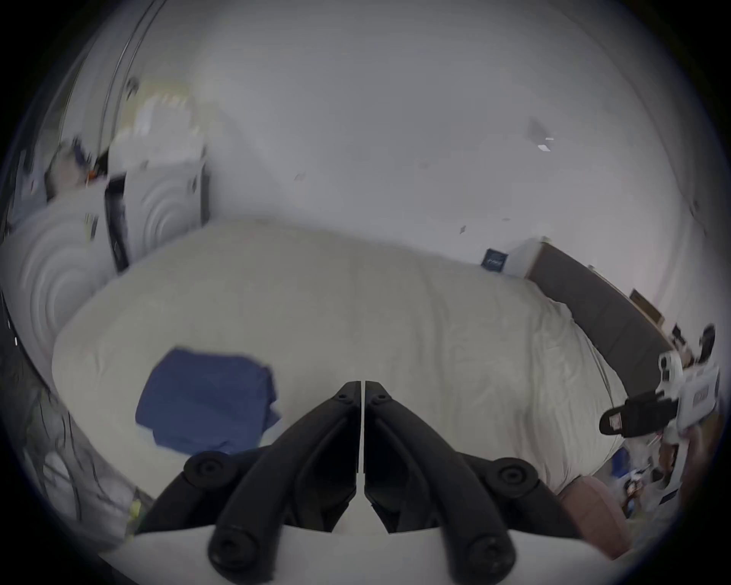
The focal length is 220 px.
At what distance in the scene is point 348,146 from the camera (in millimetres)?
949

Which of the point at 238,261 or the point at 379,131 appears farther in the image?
the point at 379,131

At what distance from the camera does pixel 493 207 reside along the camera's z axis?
3.598ft

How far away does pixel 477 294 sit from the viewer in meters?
0.83

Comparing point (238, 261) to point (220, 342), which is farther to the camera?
point (238, 261)

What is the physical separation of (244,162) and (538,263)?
1.87m

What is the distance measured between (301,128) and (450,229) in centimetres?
101.6

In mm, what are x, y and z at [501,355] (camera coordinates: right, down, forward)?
(385, 178, 519)

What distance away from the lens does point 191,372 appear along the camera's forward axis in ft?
0.95

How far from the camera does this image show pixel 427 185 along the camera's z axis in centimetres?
105.5

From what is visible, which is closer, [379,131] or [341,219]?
[379,131]

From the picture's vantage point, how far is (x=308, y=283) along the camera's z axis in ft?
2.08

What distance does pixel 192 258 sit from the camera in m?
0.60

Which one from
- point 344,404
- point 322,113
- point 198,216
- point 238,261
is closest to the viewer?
point 344,404

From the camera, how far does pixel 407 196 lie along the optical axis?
108.7 cm

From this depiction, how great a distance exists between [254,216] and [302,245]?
0.53 meters

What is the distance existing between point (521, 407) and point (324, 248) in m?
0.89

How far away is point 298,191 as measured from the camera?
1067 mm

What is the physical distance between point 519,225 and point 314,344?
1.43 metres

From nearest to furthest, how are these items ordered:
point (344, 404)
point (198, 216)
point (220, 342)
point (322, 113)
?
point (344, 404), point (220, 342), point (322, 113), point (198, 216)

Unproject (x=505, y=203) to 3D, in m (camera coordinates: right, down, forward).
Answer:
(0.858, -0.555, 1.075)

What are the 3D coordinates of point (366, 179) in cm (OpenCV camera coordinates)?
(0.2, -60.3, 104.4)

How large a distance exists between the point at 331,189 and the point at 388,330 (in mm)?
880
